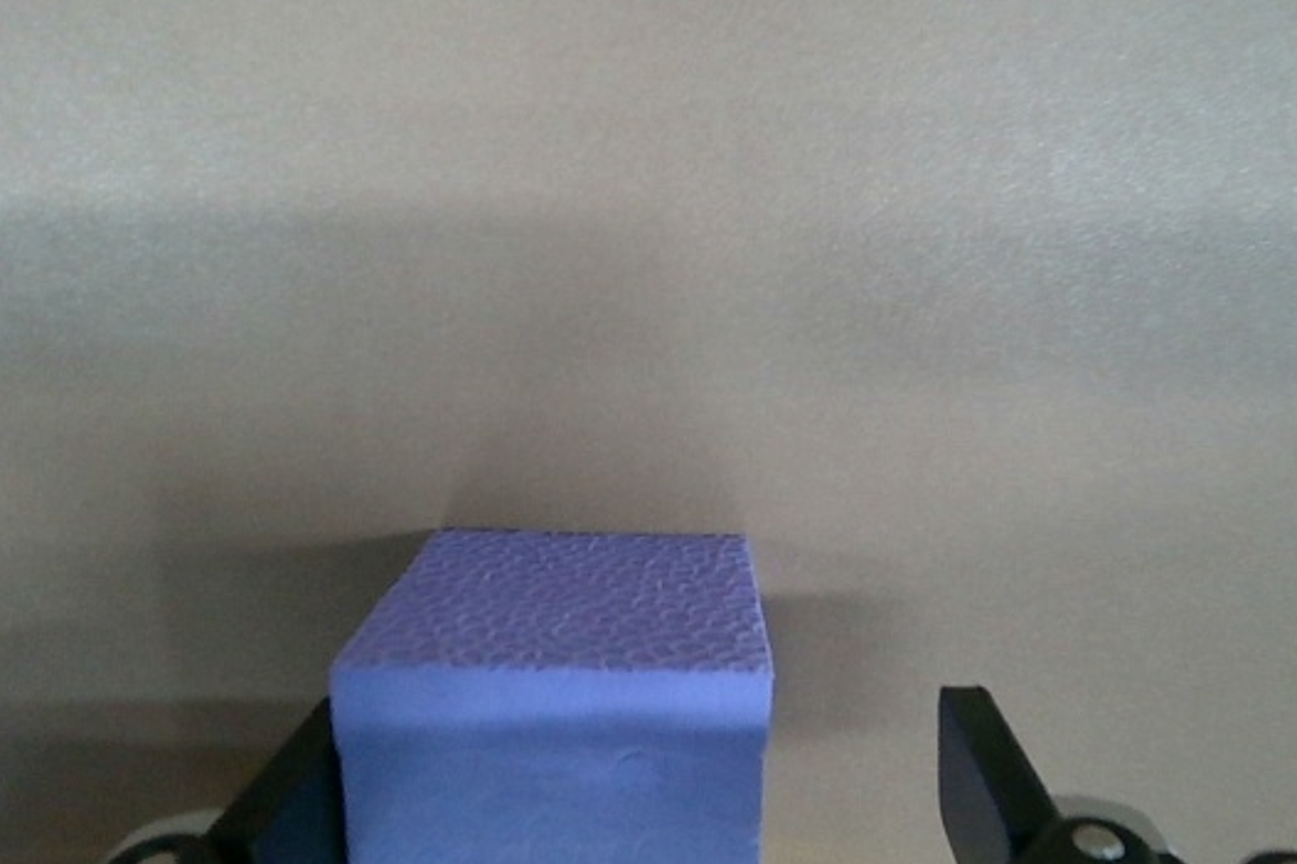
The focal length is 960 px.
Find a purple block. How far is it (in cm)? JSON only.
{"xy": [554, 695], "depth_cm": 12.6}
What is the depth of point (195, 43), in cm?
17.2
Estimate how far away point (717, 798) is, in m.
0.130
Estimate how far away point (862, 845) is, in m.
0.197
